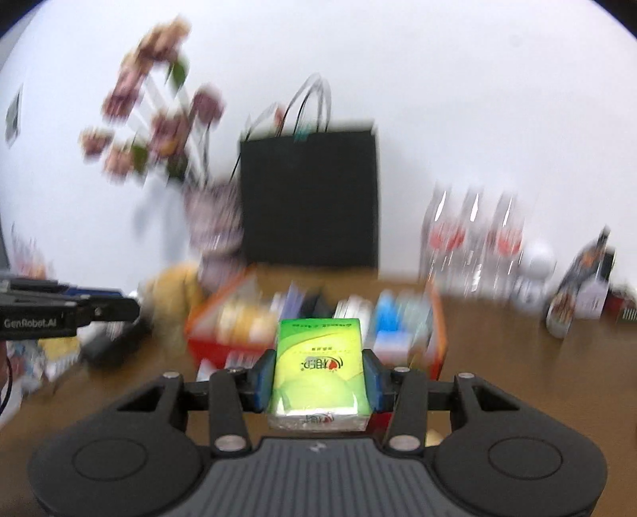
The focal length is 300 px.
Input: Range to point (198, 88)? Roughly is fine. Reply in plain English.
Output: The estimated depth of point (198, 88) from the camera is 22 in.
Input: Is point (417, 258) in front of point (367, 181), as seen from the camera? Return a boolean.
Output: false
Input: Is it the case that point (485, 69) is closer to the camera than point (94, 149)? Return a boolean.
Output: true
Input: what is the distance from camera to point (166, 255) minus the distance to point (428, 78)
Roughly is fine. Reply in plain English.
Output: The depth of point (166, 255) exceeds that of point (428, 78) by 14 in.
